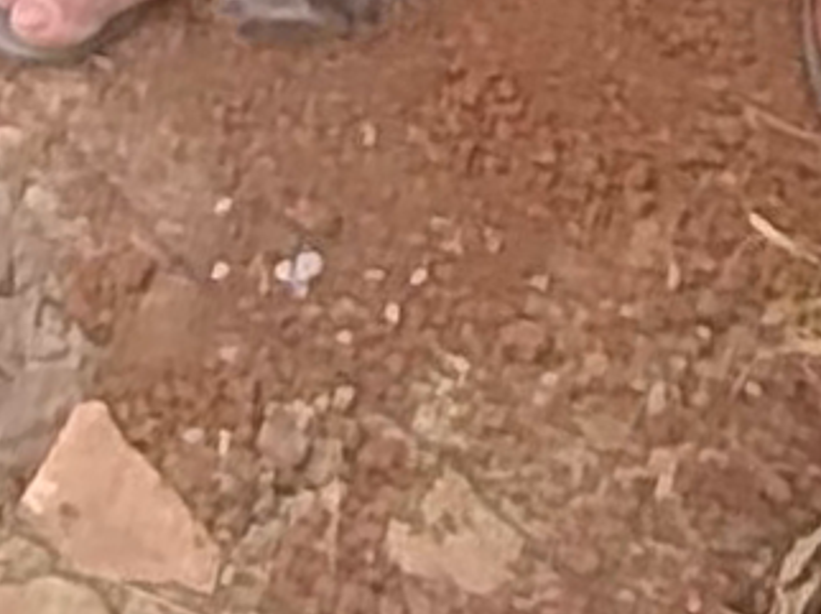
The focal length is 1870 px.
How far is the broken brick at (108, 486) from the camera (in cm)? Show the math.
Edge pixels: (68, 416), (212, 592)
Actual size ≈ 9.0 cm
Size in pixels = √((212 − 68)² + (592 − 416)²) = 227 px
Distance = focal length × actual size ÷ size in pixels = 1870 × 9.0 ÷ 227 = 74.1 cm
